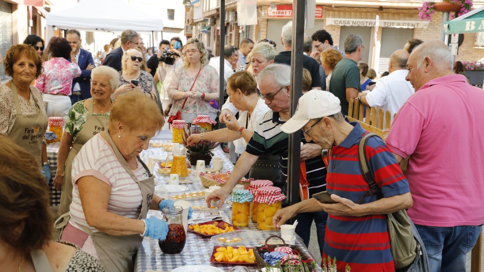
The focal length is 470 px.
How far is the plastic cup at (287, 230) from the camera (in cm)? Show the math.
Edges: (280, 230), (295, 230)
Real size ≈ 7.5 cm
Size in the image = 295 − 280 = 15 px
Depth = focal length × real size / size in the image = 470 × 7.5 / 15 = 235.0 cm
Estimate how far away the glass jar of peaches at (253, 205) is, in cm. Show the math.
Edges: (269, 180), (251, 220)
Real size ≈ 26.0 cm
Size in the image = √((269 − 251)² + (220 − 180)²) = 44 px
Depth = focal length × real size / size in the image = 470 × 26.0 / 44 = 277.7 cm
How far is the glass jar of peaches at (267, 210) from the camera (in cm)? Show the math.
Edges: (273, 186), (259, 229)
Real size ≈ 25.8 cm
Size in the image = √((273 − 259)² + (229 − 186)²) = 45 px
Depth = focal length × real size / size in the image = 470 × 25.8 / 45 = 269.5 cm
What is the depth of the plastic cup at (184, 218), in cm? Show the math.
Edges: (174, 202), (186, 231)
Real size ≈ 16.7 cm
Size in the image = √((186 − 174)² + (231 − 202)²) = 31 px
Depth = focal length × real size / size in the image = 470 × 16.7 / 31 = 253.2 cm
